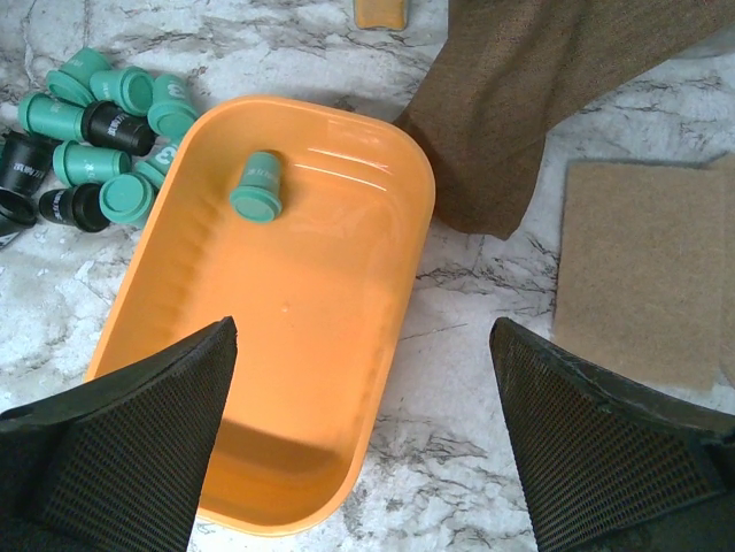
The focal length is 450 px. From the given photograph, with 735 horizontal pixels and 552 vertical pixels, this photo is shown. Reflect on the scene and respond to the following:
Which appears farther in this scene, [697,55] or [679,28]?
[697,55]

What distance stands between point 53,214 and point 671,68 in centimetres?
47.9

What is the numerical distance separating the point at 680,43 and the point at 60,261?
0.446 m

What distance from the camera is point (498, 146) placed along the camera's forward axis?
0.286 m

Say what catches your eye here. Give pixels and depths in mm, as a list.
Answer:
- lone capsule [255, 188]: 304 mm
- storage basket [424, 185]: 269 mm

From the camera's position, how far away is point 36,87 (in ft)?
1.228

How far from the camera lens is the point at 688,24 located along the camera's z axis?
0.260 meters

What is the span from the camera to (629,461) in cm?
7.1

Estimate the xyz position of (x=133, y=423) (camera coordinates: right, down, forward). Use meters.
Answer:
(-0.044, 0.027, 0.083)

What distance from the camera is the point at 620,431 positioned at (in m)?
0.074

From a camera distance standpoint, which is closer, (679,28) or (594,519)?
(594,519)

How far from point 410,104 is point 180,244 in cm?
18.3

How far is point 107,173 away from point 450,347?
0.915 feet

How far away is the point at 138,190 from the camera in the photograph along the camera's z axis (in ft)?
0.993

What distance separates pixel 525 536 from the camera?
28.3cm

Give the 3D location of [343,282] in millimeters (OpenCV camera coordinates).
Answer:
(-18, 3, 320)

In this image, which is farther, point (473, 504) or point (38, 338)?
point (38, 338)

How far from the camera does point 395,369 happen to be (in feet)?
1.014
